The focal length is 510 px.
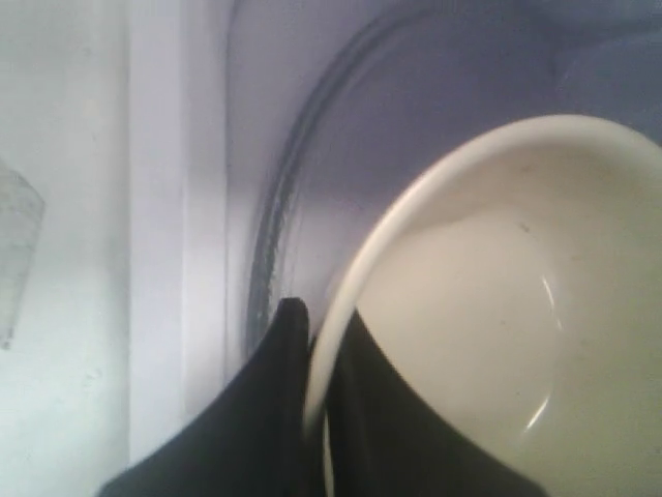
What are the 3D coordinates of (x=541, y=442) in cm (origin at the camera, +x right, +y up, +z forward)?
(6.6, -6.7, 15.9)

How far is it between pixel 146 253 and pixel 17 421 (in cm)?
6.1

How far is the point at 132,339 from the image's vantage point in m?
0.173

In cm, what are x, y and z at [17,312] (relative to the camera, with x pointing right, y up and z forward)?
(-9.1, -2.5, 14.9)

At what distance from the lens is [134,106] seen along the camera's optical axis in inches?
6.91

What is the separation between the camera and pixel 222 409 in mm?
78

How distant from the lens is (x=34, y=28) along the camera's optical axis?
0.155m

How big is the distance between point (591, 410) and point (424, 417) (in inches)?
4.25

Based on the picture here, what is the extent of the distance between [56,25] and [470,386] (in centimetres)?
17.0

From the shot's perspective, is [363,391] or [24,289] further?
[24,289]

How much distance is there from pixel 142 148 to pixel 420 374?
11.8 centimetres

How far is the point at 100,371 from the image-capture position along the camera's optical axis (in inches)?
6.51

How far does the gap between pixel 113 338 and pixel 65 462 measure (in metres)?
0.038

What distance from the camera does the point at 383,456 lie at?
6.8 centimetres

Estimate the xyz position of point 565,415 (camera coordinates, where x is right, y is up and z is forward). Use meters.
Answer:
(0.074, -0.059, 0.161)

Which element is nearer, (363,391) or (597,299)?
(363,391)

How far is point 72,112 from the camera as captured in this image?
6.38 inches

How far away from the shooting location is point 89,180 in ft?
0.541

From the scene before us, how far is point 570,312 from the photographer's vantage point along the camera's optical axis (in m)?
0.163
